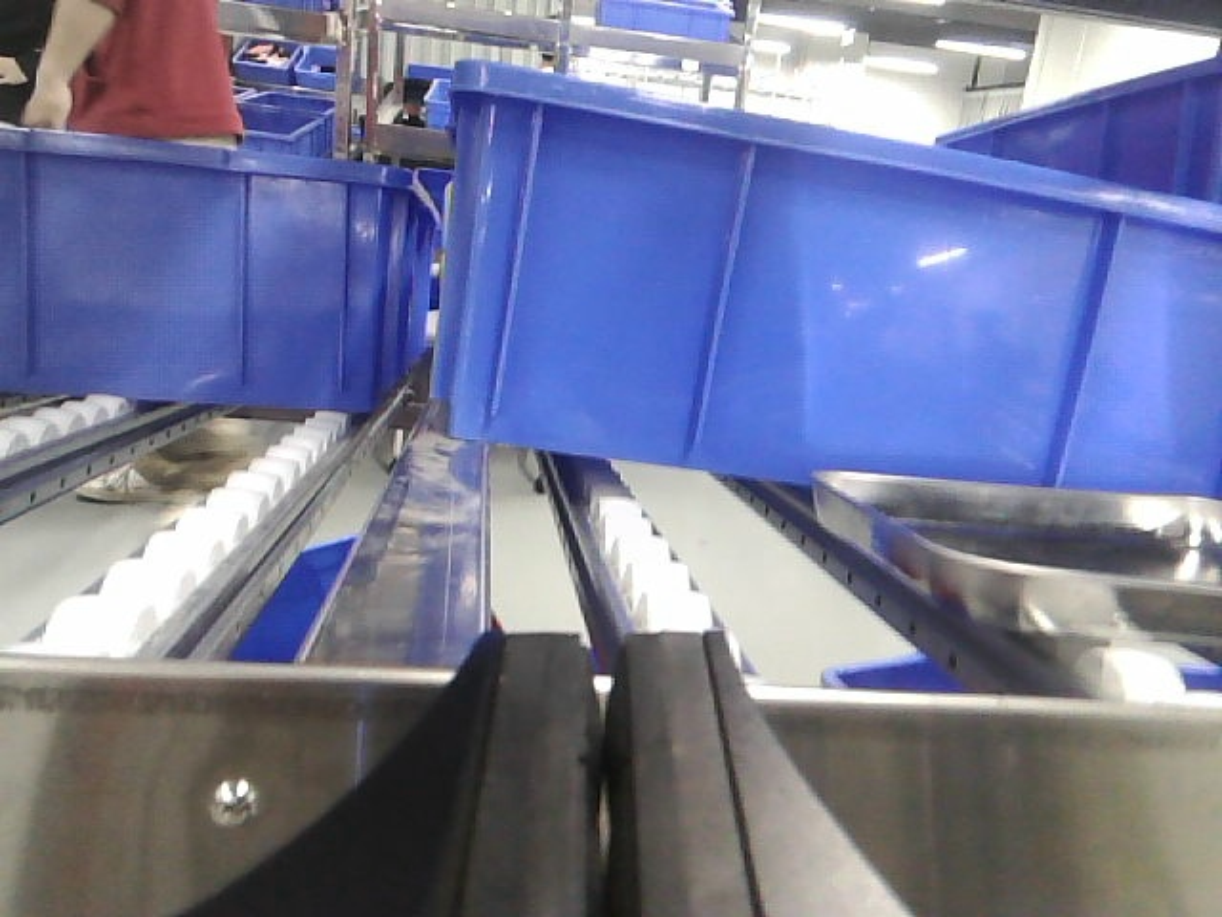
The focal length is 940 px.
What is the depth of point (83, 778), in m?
0.158
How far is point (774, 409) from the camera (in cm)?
47.9
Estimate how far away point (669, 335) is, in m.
0.461
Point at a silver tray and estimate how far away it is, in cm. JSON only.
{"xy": [1007, 574], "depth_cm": 31.9}
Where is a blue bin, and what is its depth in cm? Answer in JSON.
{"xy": [684, 285], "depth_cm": 45.4}
